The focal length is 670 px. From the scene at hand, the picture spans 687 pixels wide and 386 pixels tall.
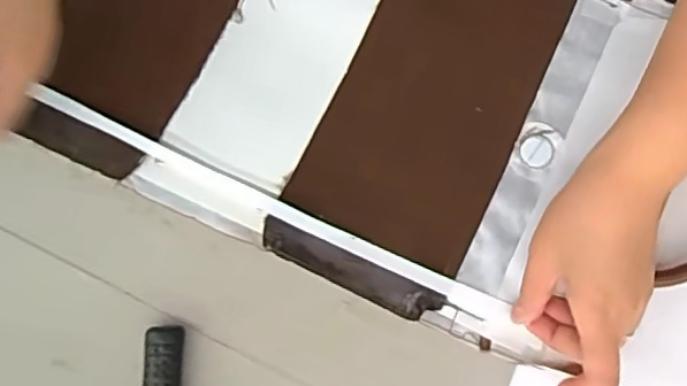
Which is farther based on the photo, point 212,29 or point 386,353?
point 212,29

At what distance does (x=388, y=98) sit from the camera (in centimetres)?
43.3

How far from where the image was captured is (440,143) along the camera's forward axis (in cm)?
42.0

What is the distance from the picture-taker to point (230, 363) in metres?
0.41

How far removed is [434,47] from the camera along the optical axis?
0.43m

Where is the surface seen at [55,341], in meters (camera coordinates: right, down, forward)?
(-0.168, 0.087, 0.439)

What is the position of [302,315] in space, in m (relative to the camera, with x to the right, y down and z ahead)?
(-0.023, 0.073, 0.415)

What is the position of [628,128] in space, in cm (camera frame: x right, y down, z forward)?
(14.4, -3.2, 31.7)

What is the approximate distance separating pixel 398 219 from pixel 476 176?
5.6 centimetres

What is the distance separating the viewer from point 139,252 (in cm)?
44.4

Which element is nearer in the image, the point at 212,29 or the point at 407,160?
the point at 407,160

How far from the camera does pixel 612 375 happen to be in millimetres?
325

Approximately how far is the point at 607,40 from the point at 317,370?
0.27 m

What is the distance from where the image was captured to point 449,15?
0.43 m

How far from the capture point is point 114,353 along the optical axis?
1.406 ft

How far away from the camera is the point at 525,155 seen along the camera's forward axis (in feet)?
1.32

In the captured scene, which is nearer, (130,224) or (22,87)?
(22,87)

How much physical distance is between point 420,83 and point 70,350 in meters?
0.27

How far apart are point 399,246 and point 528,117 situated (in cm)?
11.4

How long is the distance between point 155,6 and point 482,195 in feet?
0.85

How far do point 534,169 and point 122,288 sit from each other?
0.867ft
